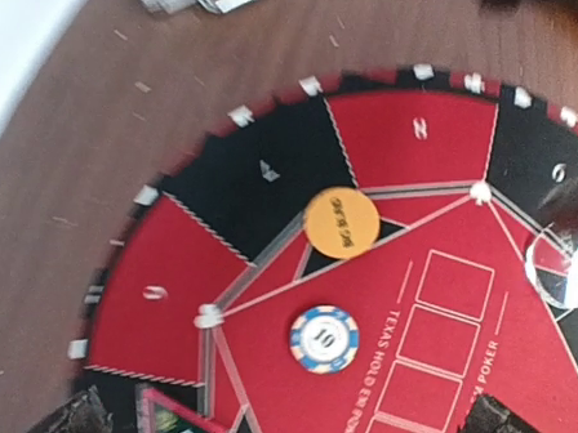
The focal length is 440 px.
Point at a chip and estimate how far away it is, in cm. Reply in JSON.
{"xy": [325, 330], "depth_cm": 25.5}
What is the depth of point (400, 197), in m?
0.288
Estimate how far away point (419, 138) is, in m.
0.303
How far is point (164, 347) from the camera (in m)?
0.276
